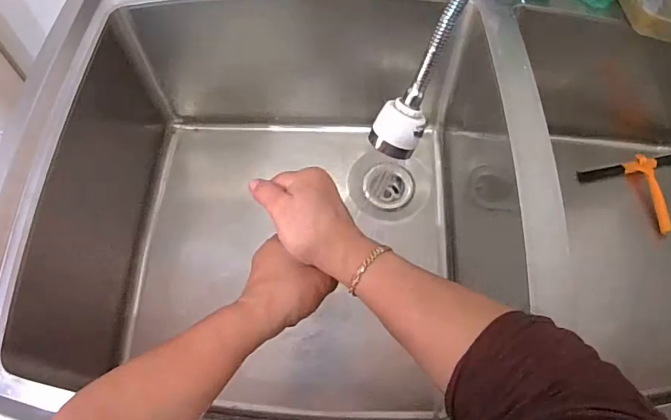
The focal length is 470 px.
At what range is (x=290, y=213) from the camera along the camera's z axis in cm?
39.0

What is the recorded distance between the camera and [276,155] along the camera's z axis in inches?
32.36

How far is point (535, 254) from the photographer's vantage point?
1.376 ft

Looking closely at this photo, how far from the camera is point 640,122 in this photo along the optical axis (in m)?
0.85

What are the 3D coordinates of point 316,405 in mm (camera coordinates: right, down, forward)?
(-24, 321, 730)

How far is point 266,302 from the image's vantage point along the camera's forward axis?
376mm

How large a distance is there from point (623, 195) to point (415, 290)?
63.5cm

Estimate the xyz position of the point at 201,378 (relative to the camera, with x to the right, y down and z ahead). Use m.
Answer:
(-0.096, 0.125, 0.321)

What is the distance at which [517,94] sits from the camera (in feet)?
1.58

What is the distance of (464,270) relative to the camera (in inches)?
26.70

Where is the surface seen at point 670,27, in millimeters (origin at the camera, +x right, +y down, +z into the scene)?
(473, -239, 493)

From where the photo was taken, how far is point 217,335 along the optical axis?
0.34m

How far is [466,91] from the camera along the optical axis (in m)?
0.69
